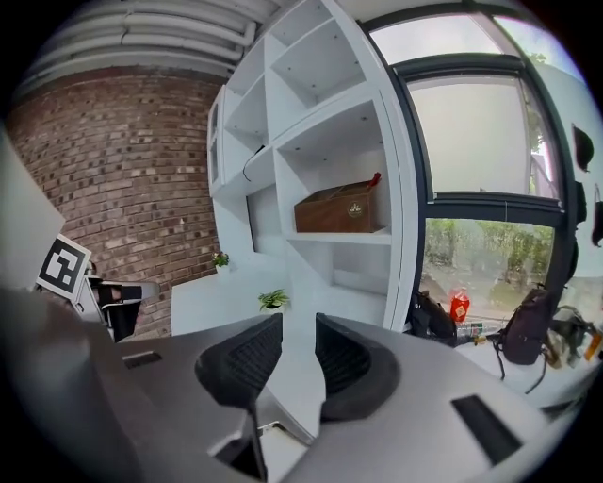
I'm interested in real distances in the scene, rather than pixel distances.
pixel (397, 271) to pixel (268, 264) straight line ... 0.806 m
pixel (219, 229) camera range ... 0.851 m
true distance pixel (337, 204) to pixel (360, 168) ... 0.332 m
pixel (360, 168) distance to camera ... 0.476 m
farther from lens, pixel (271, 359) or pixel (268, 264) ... pixel (268, 264)
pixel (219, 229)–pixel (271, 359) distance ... 0.936 m
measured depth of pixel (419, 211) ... 0.537 m
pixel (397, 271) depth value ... 0.197 m
